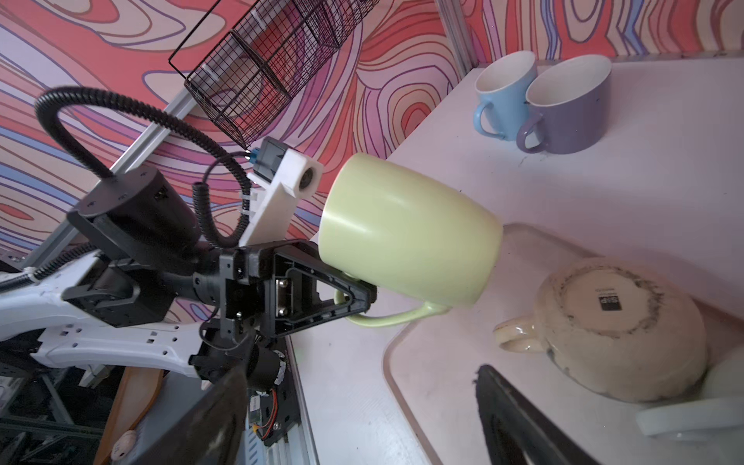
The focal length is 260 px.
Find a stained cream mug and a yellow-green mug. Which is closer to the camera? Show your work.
Stained cream mug: pixel (616, 325), depth ≈ 17.9 cm
Yellow-green mug: pixel (407, 235), depth ≈ 15.3 cm
Comparison: 15.3 < 17.9
Closer to the camera: yellow-green mug
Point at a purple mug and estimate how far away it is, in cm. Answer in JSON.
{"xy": [574, 117], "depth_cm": 32.7}
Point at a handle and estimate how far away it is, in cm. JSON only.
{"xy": [515, 333], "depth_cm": 23.7}
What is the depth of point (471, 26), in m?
0.626
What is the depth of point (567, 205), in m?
0.333
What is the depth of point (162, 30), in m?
0.455
